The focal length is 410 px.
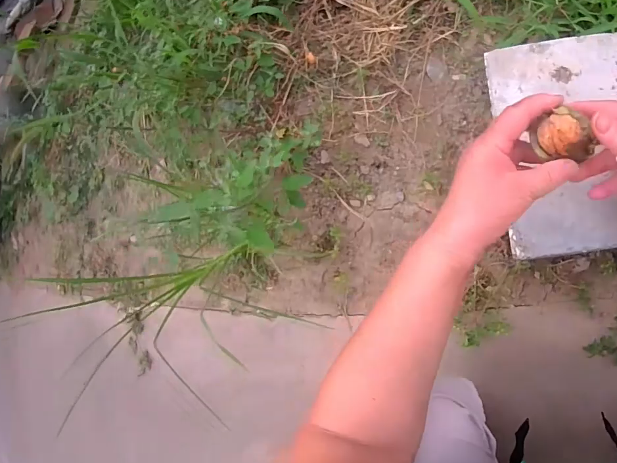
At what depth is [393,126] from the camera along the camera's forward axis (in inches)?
27.03

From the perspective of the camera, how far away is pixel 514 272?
581mm

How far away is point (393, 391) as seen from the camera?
27.1 centimetres

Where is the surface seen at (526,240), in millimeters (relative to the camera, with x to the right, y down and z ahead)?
(236, 14, 396)

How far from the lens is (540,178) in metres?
0.245

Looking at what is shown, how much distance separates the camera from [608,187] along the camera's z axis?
10.41 inches

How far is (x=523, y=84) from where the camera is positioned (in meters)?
0.394

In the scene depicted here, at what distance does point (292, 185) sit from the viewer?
60.0cm

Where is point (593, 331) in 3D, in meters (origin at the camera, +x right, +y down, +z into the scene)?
(0.434, 0.177, 0.510)

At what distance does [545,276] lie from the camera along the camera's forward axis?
1.813 feet

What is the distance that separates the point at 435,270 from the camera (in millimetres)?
271

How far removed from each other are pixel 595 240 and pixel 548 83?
7.48 inches

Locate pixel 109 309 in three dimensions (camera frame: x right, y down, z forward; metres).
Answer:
(-0.609, 0.240, 1.092)
